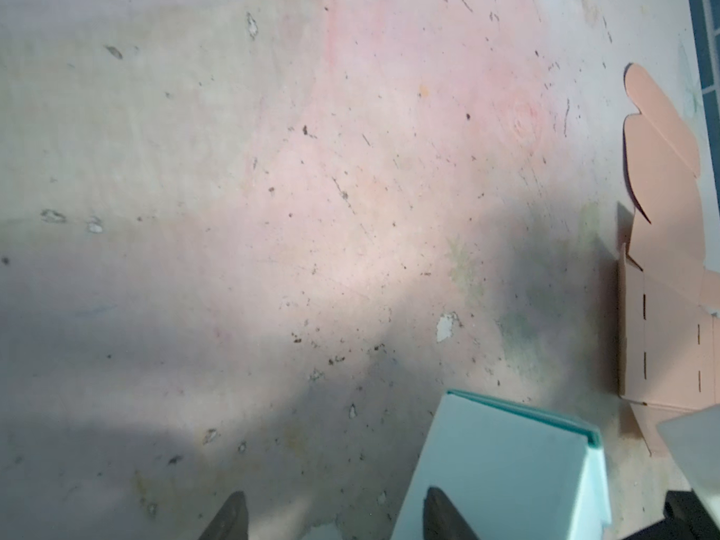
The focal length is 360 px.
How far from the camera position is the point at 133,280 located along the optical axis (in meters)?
0.096

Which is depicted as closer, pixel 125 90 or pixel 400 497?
pixel 125 90

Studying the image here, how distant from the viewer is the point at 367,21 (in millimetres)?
166

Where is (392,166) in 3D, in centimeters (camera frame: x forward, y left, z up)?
(16.3, -1.3, 4.1)

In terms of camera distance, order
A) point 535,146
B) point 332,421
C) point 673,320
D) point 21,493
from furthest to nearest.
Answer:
point 673,320, point 535,146, point 332,421, point 21,493

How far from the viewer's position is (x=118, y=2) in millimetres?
105

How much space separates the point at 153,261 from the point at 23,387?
42 millimetres

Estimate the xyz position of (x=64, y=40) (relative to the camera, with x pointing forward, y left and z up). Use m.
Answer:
(0.096, 0.080, 0.058)

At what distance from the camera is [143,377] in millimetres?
94

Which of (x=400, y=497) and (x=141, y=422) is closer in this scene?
(x=141, y=422)

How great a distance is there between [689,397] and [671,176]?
20.6 cm

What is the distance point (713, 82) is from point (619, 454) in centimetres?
55.2

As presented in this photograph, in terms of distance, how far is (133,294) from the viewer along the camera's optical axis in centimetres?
9.6

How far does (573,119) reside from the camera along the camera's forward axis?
0.278 metres

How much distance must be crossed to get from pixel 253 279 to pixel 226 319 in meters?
0.015

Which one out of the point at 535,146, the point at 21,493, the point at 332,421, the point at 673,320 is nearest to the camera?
the point at 21,493

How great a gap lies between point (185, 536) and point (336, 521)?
0.173ft

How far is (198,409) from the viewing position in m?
0.102

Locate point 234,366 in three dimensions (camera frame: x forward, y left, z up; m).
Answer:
(0.110, 0.041, -0.029)

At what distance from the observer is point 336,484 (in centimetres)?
12.5

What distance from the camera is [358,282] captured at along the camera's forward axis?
0.144 m

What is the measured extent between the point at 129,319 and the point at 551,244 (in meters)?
0.236

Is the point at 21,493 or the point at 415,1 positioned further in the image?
the point at 415,1
